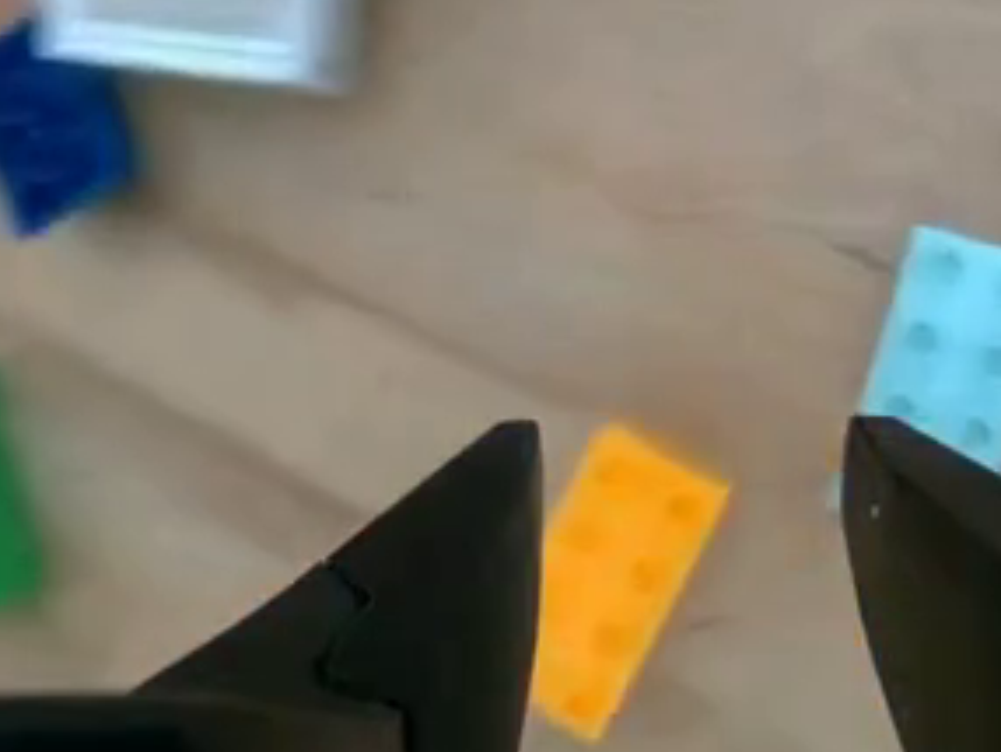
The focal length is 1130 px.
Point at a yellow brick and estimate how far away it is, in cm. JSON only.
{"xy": [621, 575], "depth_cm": 24.8}
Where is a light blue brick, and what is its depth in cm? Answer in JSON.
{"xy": [964, 344], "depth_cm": 24.5}
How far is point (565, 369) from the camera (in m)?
0.272
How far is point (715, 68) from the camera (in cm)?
26.5
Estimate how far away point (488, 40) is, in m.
0.276
